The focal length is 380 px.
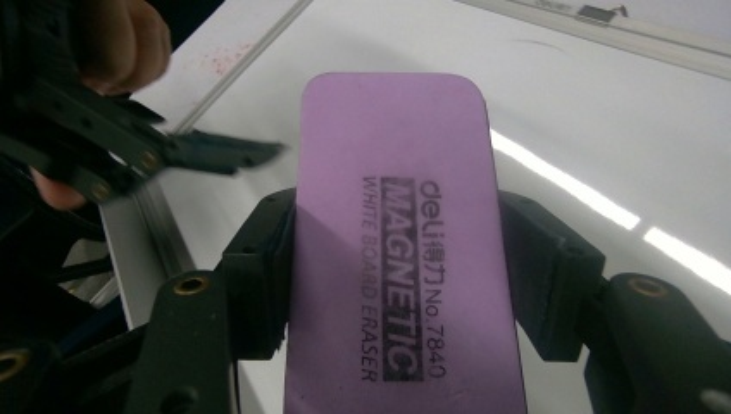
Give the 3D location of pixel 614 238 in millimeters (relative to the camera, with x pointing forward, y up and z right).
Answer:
(153, -13, 103)

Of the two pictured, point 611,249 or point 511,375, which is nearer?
point 511,375

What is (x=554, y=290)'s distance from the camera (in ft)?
0.25

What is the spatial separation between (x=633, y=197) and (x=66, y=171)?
22.6 cm

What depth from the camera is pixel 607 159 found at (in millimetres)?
168

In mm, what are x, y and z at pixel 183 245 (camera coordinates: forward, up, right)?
(277, -28, -134)

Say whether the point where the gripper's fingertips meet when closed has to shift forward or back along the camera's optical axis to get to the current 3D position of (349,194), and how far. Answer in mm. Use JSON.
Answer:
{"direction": "back", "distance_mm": 20}

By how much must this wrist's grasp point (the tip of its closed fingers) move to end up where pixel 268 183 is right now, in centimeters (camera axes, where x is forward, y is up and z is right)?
(15.4, 2.6, -7.7)

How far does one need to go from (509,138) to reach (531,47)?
0.06m

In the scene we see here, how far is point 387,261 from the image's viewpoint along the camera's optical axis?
0.09 meters

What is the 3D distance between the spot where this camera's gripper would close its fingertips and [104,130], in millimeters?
106

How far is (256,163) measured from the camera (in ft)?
0.42

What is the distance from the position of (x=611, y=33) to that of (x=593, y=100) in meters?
0.04

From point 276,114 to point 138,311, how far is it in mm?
169

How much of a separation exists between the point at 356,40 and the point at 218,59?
18.6 centimetres

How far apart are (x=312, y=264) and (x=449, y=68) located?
0.19 meters

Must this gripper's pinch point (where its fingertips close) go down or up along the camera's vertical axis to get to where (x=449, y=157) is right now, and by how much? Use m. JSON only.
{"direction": "up", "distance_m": 0.021}

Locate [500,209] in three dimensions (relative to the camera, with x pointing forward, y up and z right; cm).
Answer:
(9.8, 0.0, 3.6)

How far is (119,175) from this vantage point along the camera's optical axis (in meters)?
0.14

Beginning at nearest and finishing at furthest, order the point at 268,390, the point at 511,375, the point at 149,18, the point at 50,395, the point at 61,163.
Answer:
1. the point at 50,395
2. the point at 511,375
3. the point at 61,163
4. the point at 149,18
5. the point at 268,390

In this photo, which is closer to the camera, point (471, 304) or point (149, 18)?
point (471, 304)

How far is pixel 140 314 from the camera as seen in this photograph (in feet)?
0.70

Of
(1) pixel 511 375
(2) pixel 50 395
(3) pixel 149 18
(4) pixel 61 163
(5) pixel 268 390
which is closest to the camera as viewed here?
(2) pixel 50 395

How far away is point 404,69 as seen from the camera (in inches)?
9.95

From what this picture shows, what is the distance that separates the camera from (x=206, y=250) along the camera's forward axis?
0.27 metres

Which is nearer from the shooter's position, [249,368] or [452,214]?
[452,214]

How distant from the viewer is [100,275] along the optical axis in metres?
1.46
